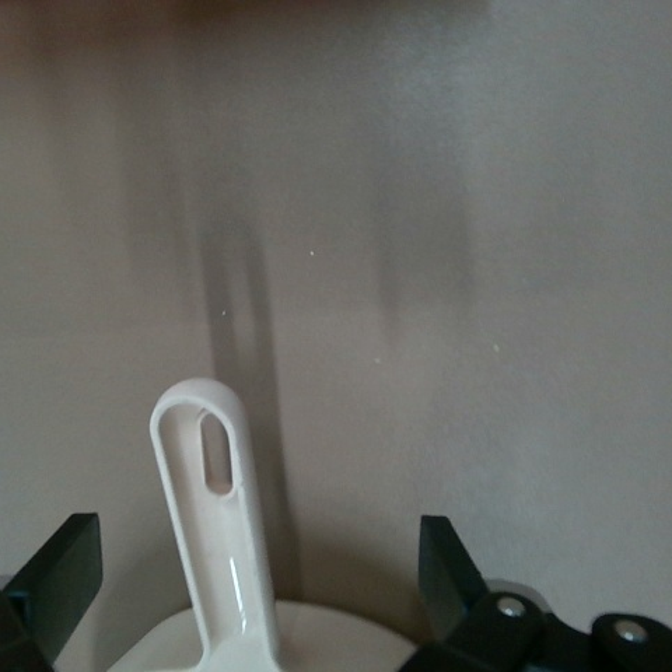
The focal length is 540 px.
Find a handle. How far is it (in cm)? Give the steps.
Position in the image: (210, 496)
Edges: (177, 536), (259, 520)
Span in the image = √((259 - 177)² + (536 - 520)²) = 84 px
Real span ≈ 2.9 cm
Depth = focal length × real span / span in the image = 540 × 2.9 / 84 = 18.6 cm
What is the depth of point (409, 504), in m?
0.259
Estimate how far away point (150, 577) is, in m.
0.296
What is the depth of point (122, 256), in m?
0.275
